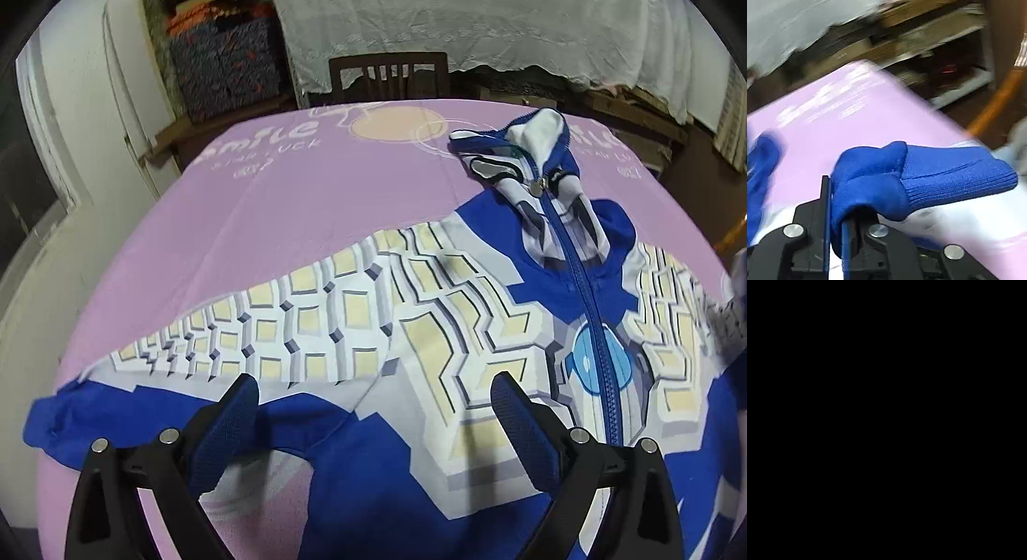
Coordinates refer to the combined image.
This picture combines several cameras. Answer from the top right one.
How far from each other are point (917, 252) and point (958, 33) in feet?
4.776

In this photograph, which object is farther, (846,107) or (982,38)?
(982,38)

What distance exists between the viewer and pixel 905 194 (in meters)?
0.100

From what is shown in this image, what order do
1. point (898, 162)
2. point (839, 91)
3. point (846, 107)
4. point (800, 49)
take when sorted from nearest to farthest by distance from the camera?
point (898, 162)
point (846, 107)
point (839, 91)
point (800, 49)

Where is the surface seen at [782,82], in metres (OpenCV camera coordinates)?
(-0.541, -0.303, 1.158)

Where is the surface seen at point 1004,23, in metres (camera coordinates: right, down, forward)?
(0.755, -0.672, 1.241)

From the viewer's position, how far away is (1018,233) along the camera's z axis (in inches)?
7.30

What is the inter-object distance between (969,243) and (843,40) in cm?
117.8

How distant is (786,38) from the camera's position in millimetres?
1003

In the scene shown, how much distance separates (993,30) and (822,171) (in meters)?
1.489

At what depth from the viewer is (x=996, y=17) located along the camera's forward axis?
1.267 metres

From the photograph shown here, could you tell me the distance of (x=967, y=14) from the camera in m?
1.262

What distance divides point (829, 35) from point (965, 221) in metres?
1.136

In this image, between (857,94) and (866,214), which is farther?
(857,94)

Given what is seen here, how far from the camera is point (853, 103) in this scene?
48.9 cm

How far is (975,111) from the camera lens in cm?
159.6

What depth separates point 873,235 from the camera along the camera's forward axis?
7.6cm
